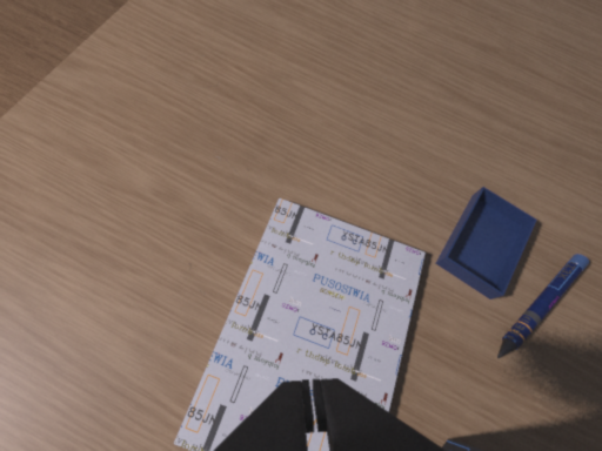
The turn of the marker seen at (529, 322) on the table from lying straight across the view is 41 deg.
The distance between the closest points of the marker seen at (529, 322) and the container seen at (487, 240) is 24 millimeters.
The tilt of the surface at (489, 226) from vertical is 90 deg.
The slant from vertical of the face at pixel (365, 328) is 90 deg.
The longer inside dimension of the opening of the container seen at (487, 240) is 81 millimeters.
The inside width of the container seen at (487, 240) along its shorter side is 51 millimeters.
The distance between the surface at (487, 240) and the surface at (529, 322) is 76 millimeters.
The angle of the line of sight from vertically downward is 23 deg.
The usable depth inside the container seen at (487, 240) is 17 millimeters.
